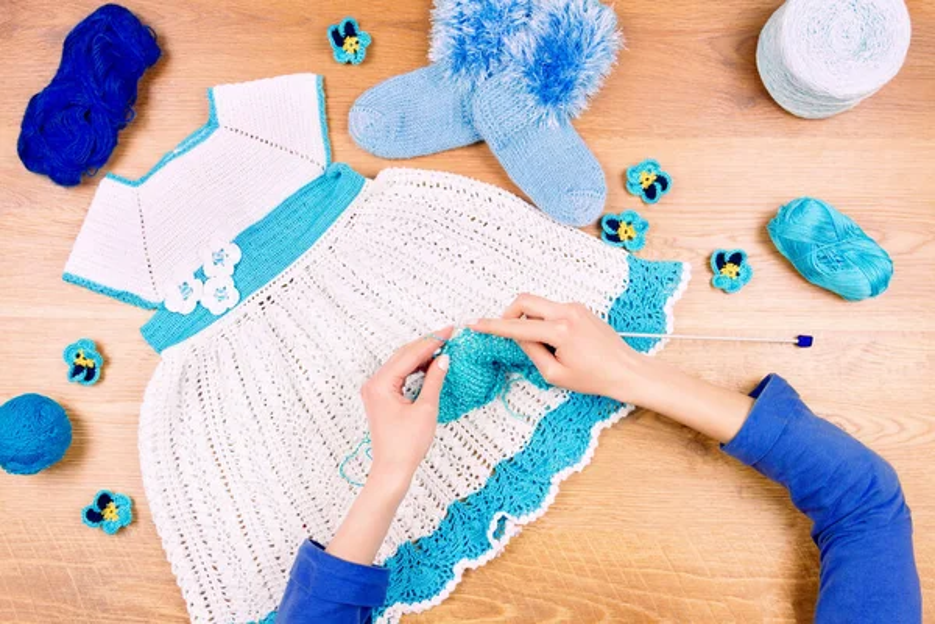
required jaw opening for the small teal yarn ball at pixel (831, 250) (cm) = 7.1
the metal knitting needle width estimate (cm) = 0.4
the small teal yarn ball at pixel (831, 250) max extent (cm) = 12.6
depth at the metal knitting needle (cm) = 105.0
